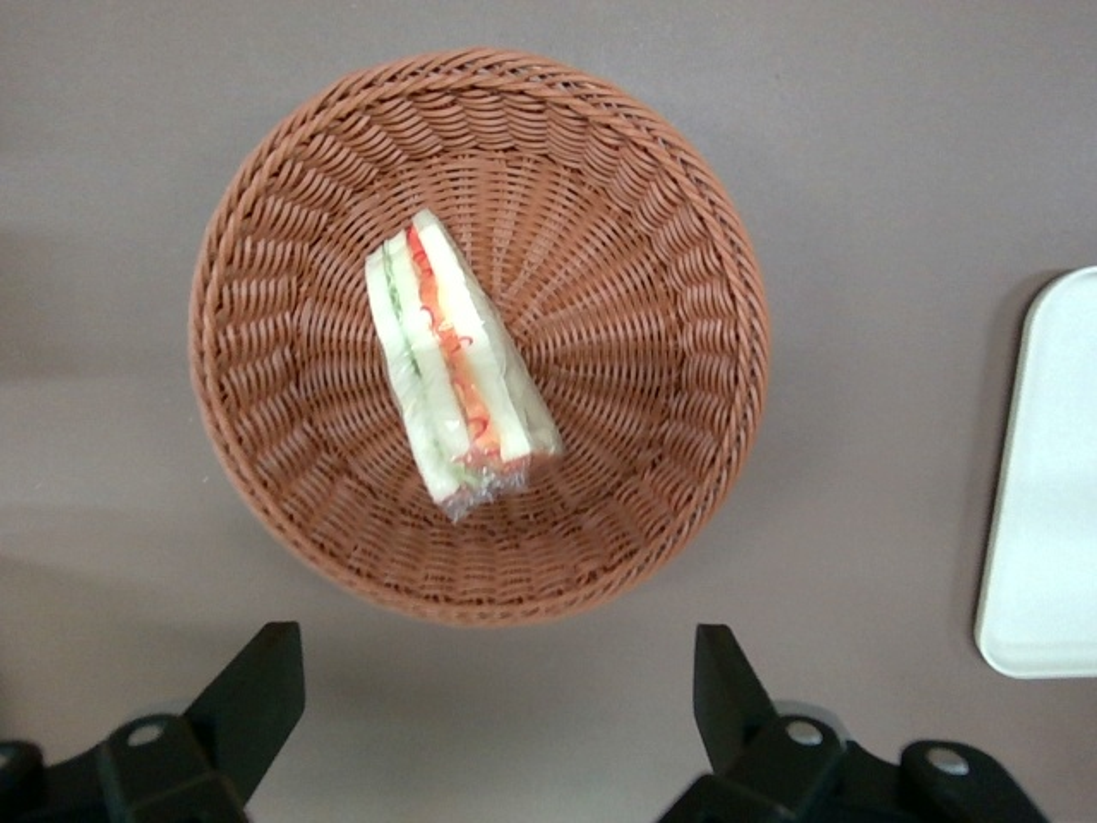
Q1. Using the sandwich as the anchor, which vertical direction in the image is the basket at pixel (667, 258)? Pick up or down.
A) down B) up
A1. B)

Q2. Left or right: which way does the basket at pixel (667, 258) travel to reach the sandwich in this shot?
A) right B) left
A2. B)

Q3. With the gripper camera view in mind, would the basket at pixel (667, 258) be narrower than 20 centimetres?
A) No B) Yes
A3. A)

